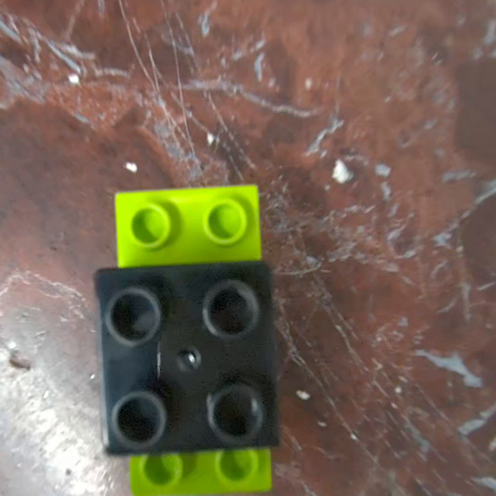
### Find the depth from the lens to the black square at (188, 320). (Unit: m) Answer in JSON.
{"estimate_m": 0.074}

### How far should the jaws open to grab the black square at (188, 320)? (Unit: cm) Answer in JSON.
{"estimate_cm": 3.0}

